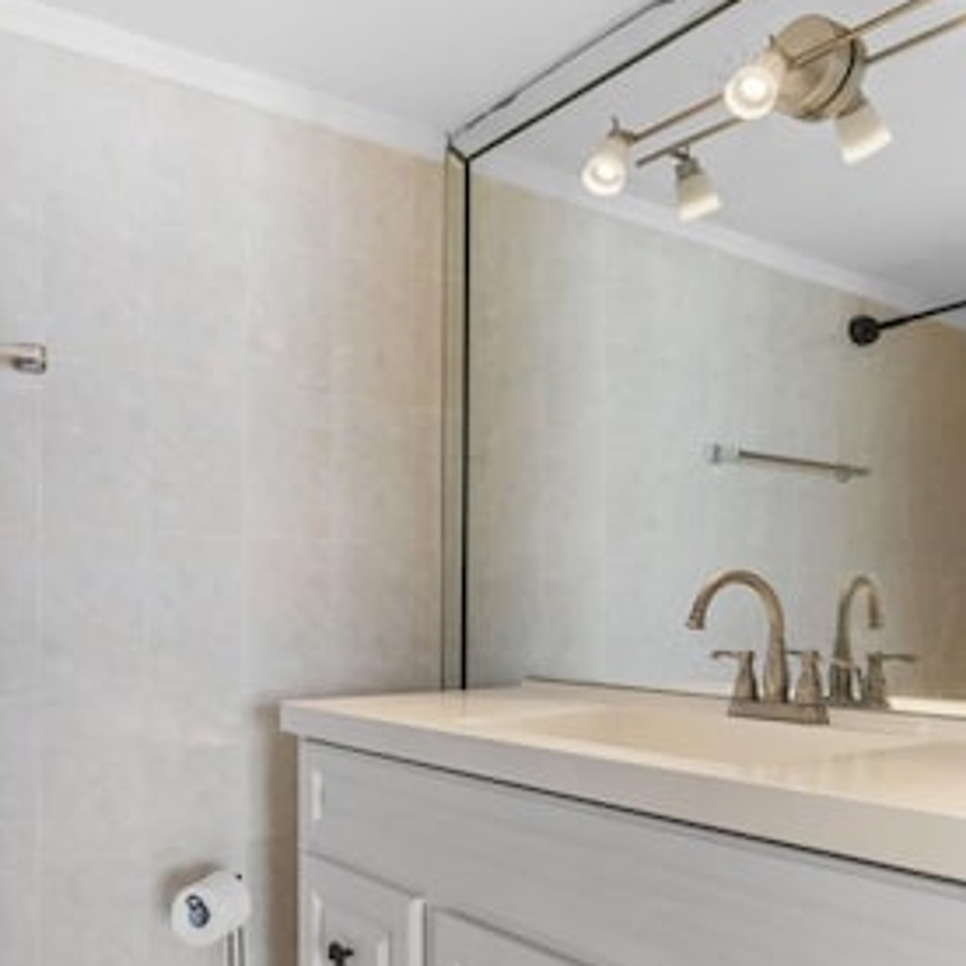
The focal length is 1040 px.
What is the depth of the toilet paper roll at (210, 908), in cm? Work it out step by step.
Opposite edges: (168, 908), (253, 907)
Actual span ≈ 14.9 cm
Span in pixels = √((253 − 168)² + (908 − 907)²) = 85 px
Distance = focal length × actual span ÷ span in pixels = 1040 × 14.9 ÷ 85 = 182.3 cm
